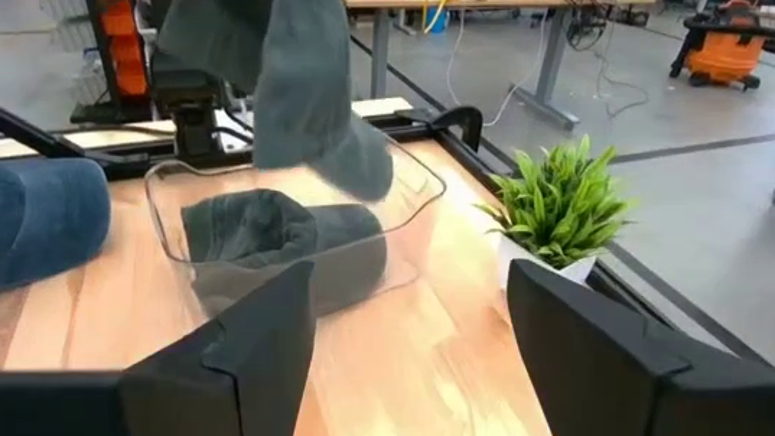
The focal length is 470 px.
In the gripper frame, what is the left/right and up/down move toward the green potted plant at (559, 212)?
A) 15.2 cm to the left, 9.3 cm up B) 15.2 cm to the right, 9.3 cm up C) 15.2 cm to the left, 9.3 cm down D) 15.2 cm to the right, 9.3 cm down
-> D
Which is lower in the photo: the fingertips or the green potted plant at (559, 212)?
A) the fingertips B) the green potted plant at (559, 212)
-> A
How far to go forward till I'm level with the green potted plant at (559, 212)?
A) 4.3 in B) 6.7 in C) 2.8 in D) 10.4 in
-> D
